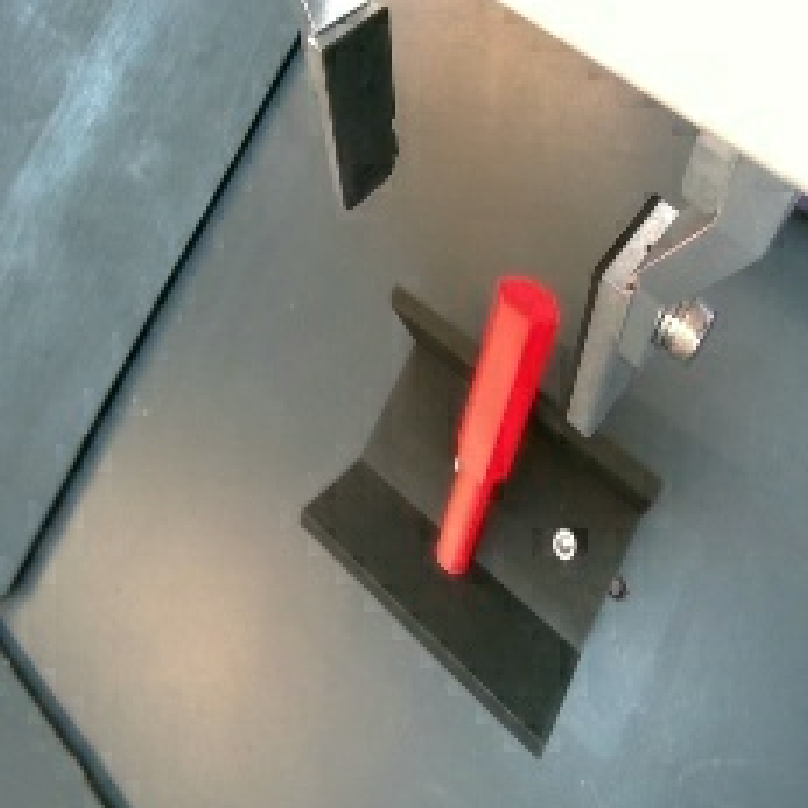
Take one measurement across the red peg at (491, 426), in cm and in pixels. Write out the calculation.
True size ≈ 2.1 cm
Endpoints: (462, 418), (519, 434)
Apparent size = sqrt((519 - 462)^2 + (434 - 418)^2) = 59 px
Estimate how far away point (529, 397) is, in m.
0.191
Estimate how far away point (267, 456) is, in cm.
28.4
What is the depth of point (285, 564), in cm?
27.0
